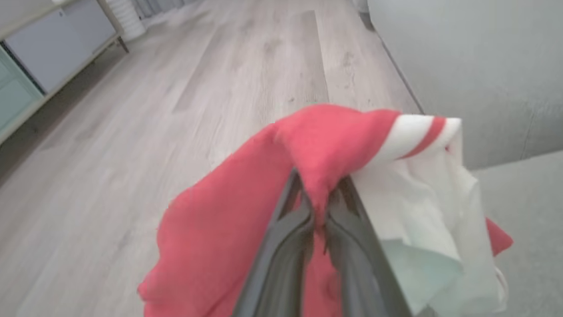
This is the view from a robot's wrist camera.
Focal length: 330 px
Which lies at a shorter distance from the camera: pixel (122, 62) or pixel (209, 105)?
Pixel (209, 105)
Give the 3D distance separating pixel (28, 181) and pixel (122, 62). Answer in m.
1.26 m
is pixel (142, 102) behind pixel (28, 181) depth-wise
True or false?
True
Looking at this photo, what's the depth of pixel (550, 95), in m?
0.40 m
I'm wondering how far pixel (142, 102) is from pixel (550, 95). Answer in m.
1.75 m
